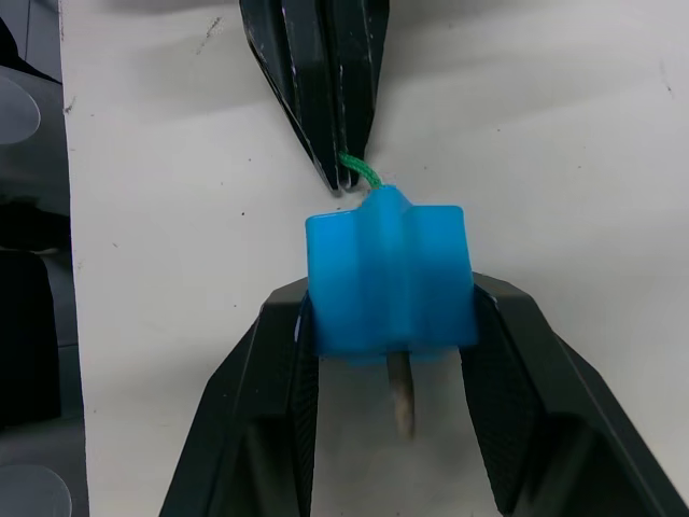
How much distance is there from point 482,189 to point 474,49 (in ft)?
0.14

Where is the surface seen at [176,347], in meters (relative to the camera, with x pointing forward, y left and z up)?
(0.097, 0.039, -0.021)

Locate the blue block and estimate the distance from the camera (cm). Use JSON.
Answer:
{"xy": [388, 283], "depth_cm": 7.2}

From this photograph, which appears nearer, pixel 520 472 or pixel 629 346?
pixel 520 472

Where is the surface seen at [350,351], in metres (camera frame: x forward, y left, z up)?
(0.075, -0.001, -0.017)

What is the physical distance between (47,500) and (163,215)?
185mm

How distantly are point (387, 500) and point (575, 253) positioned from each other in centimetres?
7.1

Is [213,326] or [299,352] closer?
[299,352]

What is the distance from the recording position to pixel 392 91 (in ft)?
0.38

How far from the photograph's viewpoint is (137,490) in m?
0.09

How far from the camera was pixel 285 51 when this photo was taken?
0.302 ft

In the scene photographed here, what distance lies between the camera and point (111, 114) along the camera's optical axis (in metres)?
0.12

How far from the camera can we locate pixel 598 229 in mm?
103

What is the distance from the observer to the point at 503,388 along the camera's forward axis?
0.07m

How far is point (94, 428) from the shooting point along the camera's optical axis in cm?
9.2

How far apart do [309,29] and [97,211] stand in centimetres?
7.0

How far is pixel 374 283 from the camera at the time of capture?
0.07 m
